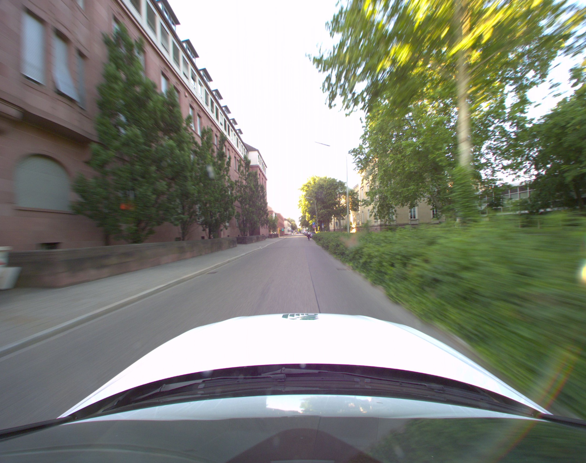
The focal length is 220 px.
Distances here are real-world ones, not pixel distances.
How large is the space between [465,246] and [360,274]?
3.70 metres

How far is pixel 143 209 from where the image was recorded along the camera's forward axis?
9.92m

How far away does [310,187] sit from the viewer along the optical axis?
61.7 m

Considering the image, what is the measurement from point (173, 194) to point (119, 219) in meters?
2.43

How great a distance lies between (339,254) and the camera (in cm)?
1181

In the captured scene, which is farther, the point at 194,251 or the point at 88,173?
the point at 194,251

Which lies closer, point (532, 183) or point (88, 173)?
point (88, 173)

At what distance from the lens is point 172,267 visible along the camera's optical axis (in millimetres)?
10300

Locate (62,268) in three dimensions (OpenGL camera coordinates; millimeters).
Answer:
(-6837, -1083, -6385)

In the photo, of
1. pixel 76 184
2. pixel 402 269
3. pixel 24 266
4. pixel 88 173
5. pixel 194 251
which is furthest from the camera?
pixel 194 251

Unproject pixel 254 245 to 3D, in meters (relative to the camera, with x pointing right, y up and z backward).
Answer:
(-5.21, -1.87, -26.88)

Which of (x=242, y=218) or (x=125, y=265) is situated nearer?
(x=125, y=265)

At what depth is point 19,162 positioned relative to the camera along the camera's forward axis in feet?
25.7

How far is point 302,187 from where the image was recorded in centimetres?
6776

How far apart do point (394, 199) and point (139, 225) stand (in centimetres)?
2615

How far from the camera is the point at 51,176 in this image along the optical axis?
9.03m

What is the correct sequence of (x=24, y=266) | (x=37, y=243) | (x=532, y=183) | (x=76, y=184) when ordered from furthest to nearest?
1. (x=532, y=183)
2. (x=76, y=184)
3. (x=37, y=243)
4. (x=24, y=266)

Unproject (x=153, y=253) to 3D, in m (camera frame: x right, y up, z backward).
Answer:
(-6.79, -1.06, -10.35)

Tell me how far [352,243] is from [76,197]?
41.6ft

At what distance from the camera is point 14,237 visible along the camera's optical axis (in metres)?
7.57

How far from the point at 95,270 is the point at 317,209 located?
4914 centimetres

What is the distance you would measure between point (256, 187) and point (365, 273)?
3245cm

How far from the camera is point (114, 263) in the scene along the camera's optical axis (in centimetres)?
812
